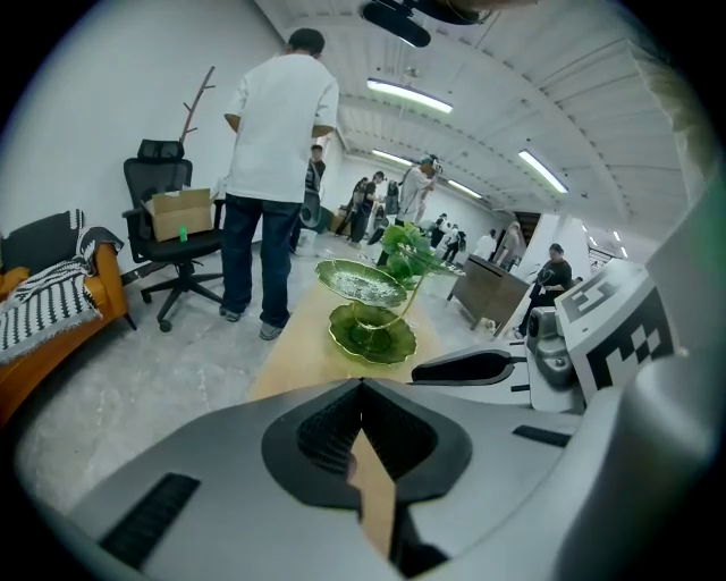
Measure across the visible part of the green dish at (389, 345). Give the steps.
Real size ≈ 24.0 cm
Edge pixels: (330, 323), (417, 345)
Apparent size = √((417 - 330)² + (345 - 323)²) = 90 px
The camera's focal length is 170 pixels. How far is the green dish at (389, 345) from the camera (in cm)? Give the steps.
Depth = focal length × real size / apparent size = 170 × 24.0 / 90 = 45.3 cm
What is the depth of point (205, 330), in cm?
76.4
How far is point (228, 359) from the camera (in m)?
0.69
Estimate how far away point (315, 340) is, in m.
0.41
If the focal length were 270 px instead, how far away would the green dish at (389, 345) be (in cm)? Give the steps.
Depth = focal length × real size / apparent size = 270 × 24.0 / 90 = 72.0 cm
